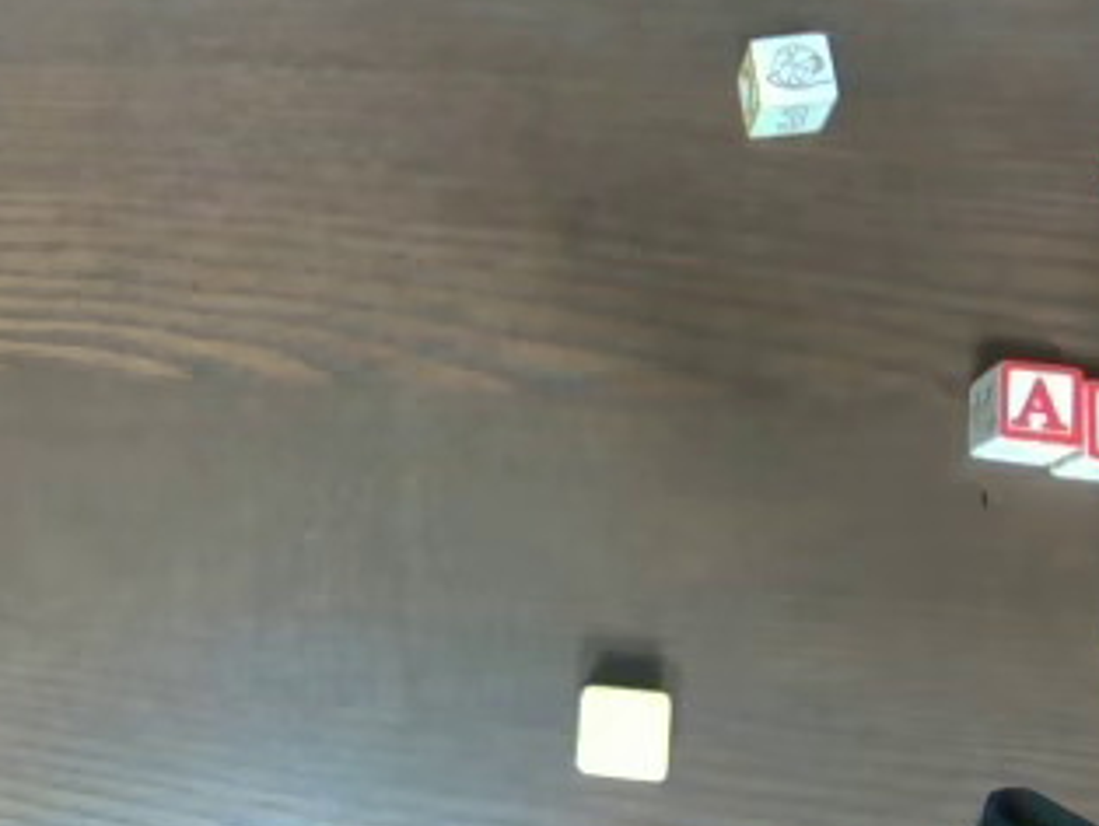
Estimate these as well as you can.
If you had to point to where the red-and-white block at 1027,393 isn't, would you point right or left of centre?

left

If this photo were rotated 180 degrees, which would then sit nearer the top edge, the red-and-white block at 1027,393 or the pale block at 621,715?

the pale block

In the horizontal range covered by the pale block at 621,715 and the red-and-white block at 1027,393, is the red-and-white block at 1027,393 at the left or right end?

right

